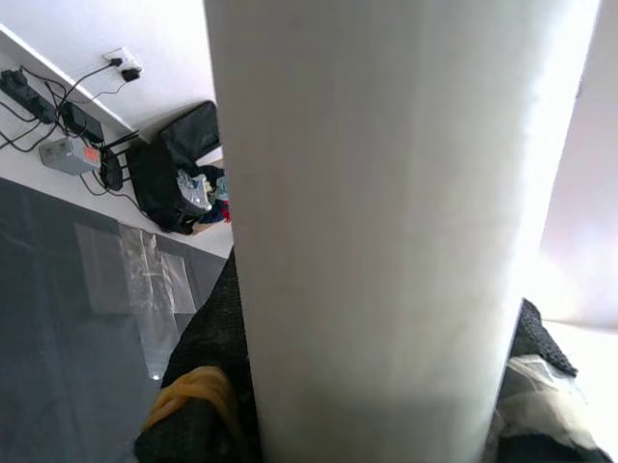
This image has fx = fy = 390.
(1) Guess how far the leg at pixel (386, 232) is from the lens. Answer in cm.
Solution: 5.2 centimeters
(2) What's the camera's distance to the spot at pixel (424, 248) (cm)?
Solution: 5.2 centimeters
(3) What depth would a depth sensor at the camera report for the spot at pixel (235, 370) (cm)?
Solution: 6.6 centimeters
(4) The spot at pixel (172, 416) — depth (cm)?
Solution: 6.4 centimeters
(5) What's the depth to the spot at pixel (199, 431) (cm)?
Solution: 6.3 centimeters
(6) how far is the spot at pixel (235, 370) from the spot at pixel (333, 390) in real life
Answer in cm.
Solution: 1.7 centimeters
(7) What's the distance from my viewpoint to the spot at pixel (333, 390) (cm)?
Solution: 6.1 centimeters
